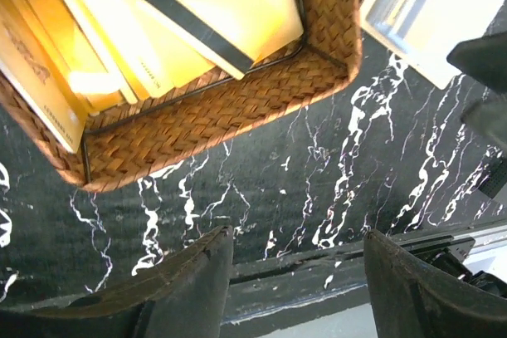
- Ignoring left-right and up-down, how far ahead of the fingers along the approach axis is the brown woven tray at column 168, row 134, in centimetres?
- about 9.5cm
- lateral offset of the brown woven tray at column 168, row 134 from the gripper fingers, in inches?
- left 3.3in
